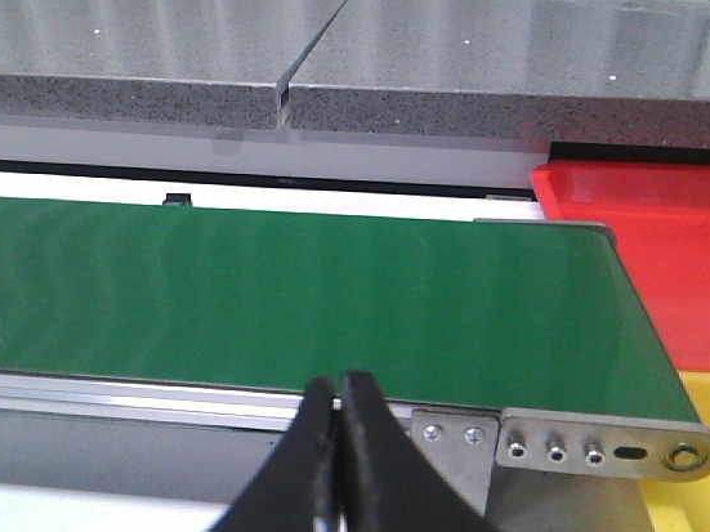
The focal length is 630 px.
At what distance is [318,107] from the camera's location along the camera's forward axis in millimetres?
515

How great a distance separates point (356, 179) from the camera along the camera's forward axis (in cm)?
56.5

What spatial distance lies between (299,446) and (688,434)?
0.20 m

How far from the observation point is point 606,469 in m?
0.25

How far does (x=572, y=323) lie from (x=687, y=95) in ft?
0.96

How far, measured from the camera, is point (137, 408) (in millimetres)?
264

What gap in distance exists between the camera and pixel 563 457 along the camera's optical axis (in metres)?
0.25

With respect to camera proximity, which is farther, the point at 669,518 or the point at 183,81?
the point at 183,81

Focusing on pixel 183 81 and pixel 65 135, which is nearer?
pixel 183 81

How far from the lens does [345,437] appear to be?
0.09 meters

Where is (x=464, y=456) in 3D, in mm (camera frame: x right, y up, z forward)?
(44, -76, 258)

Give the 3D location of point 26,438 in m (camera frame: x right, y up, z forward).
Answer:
(-0.146, -0.077, 0.282)

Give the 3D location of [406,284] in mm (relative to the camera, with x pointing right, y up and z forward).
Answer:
(26, -9, 319)

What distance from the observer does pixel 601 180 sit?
528mm

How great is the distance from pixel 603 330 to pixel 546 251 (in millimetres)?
68

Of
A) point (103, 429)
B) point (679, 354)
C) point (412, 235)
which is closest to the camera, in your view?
point (103, 429)

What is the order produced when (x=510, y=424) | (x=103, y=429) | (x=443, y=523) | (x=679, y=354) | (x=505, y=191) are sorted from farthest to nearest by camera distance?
(x=505, y=191), (x=679, y=354), (x=103, y=429), (x=510, y=424), (x=443, y=523)

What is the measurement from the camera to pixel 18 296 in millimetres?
304

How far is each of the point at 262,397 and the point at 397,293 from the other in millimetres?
91

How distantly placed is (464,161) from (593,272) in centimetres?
23.2

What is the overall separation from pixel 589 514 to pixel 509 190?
320 millimetres

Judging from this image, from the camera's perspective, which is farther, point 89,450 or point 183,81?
point 183,81

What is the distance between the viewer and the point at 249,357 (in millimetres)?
271
